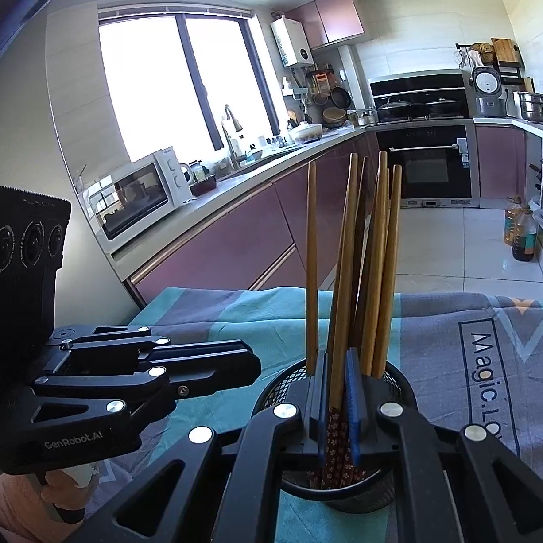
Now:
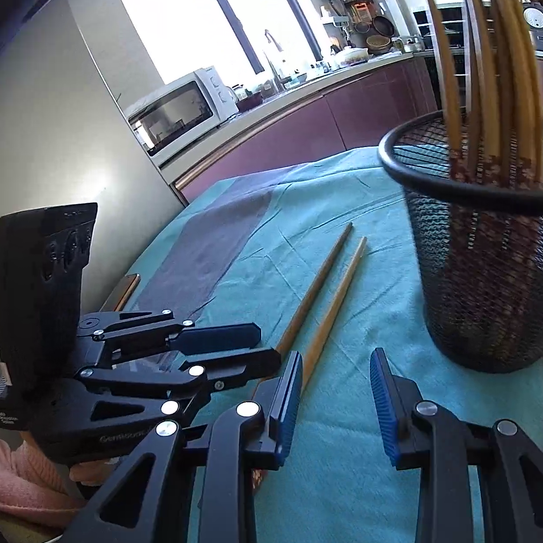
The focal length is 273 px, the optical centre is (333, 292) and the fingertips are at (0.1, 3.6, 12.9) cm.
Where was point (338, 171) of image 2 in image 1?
[263, 317]
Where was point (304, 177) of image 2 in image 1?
[236, 318]
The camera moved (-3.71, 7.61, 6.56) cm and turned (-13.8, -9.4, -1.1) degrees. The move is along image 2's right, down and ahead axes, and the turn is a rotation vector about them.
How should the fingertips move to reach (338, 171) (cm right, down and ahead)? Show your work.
In image 1: (263, 317)
Lens distortion: too large to triangulate
Depth by eye ≈ 26.4 cm
Right of the camera ≈ 0.5 cm
Down from the camera ≈ -12.6 cm
From the fingertips = (right, down, depth) - fingertips = (0.5, -12.6, 26.4) - (0.1, 3.6, 12.9) = (0.4, -16.2, 13.5) cm
If I closed now, would that point be between the fingertips? no
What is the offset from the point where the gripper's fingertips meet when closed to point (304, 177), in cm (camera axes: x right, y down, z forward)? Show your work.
In image 1: (236, 318)
Lens distortion: too large to triangulate
Depth by eye ≈ 28.2 cm
Right of the camera ≈ -3.3 cm
Down from the camera ≈ -12.7 cm
From the fingertips = (right, down, depth) - fingertips = (-3.3, -12.7, 28.2) - (0.1, 3.6, 12.9) = (-3.4, -16.3, 15.3) cm
If I closed now, would that point be between the fingertips? no
